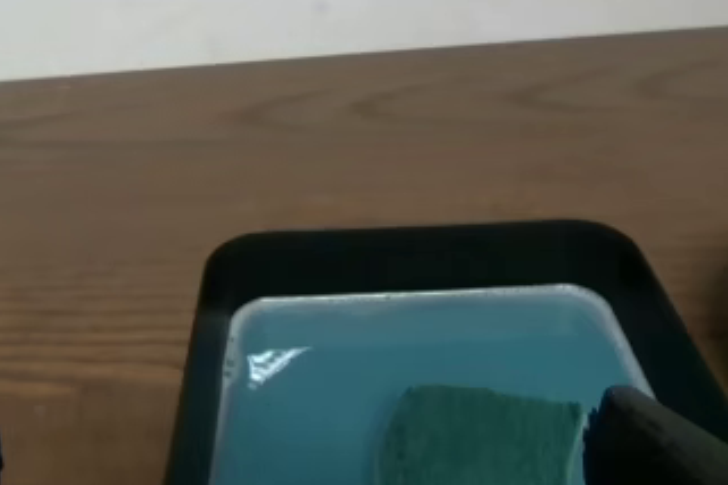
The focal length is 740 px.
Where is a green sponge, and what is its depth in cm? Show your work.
Position in the image: (472, 465)
Edges: (375, 477), (568, 477)
Span in the image = 568 - 375 = 193 px
Real span ≈ 6.2 cm
Distance from the camera = focal length × real span / span in the image = 740 × 6.2 / 193 = 23.8 cm
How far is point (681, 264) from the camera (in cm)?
36.3
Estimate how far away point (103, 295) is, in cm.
37.4
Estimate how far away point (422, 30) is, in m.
0.601
